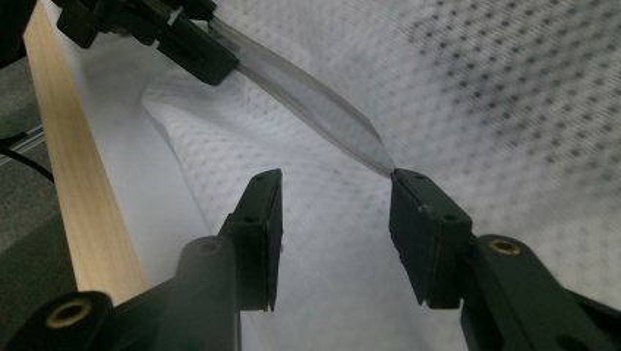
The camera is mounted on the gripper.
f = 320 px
### Judging by depth only, is the spot at (221, 190) nearer to the viewer than the spot at (98, 37)?
A. No
B. Yes
B

### Which lies at the greater depth: the spot at (142, 119) or the spot at (25, 198)?
A. the spot at (25, 198)
B. the spot at (142, 119)
A

### Checking: how far is the spot at (72, 299) from the spot at (299, 163)?
A. 129 mm
B. 185 mm
A

